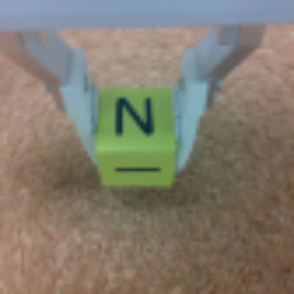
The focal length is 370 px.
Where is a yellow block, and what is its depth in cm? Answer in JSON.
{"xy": [134, 141], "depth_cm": 16.4}
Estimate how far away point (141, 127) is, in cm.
16.6
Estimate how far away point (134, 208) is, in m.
0.207
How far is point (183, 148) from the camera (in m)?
0.178
